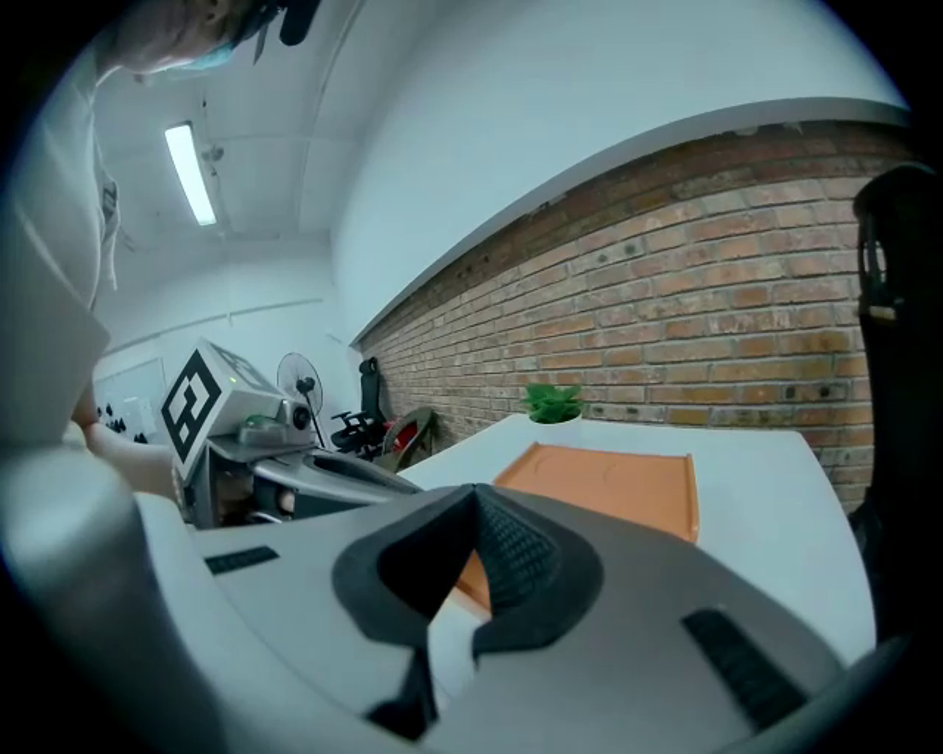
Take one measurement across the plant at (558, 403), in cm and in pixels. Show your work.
True size ≈ 11.8 cm
Endpoints: (523, 403), (582, 403)
Size in pixels = 582 − 523 = 59 px
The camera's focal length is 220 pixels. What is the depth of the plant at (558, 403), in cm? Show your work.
Depth = focal length × true size ÷ size in pixels = 220 × 11.8 ÷ 59 = 44.0 cm
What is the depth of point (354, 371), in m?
2.980
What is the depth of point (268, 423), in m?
0.121
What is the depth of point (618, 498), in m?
0.212
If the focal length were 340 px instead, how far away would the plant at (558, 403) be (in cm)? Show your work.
Depth = focal length × true size ÷ size in pixels = 340 × 11.8 ÷ 59 = 68.0 cm
